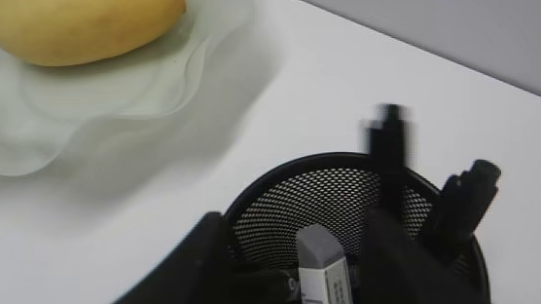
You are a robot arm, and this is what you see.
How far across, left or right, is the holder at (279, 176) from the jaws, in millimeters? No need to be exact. Maybe 5 millimeters to the left.
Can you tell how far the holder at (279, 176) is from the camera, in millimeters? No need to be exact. That's 163 millimeters.
